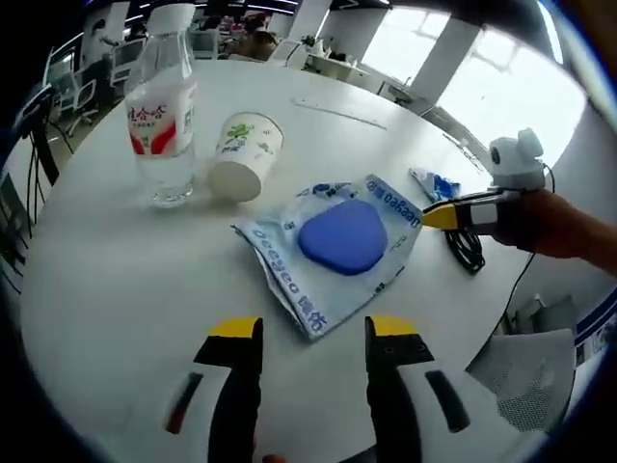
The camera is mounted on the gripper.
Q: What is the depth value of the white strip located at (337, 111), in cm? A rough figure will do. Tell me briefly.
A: The z-distance from the camera to the white strip located at (337, 111) is 46cm.
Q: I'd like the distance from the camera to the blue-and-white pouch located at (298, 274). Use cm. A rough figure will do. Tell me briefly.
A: In camera coordinates, the blue-and-white pouch located at (298, 274) has a depth of 16cm.
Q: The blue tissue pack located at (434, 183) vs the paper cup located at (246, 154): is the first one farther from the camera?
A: yes
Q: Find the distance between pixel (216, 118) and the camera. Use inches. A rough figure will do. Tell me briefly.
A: From where the picture was taken, pixel (216, 118) is about 11in away.
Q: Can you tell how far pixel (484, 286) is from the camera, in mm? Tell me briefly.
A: Looking through the camera, pixel (484, 286) is about 253mm away.
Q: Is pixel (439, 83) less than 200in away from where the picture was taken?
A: yes
